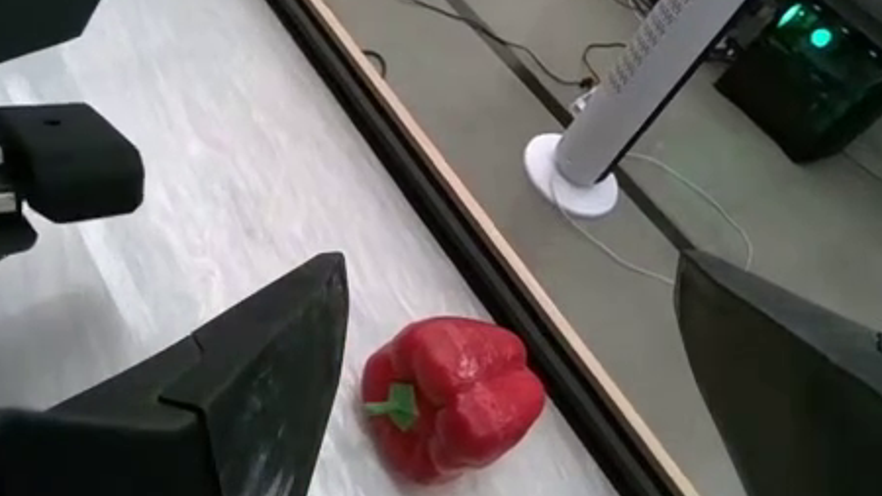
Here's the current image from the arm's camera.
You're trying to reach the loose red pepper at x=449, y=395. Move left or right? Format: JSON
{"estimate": "left"}

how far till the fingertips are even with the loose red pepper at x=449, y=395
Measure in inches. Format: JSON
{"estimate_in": 5.1}

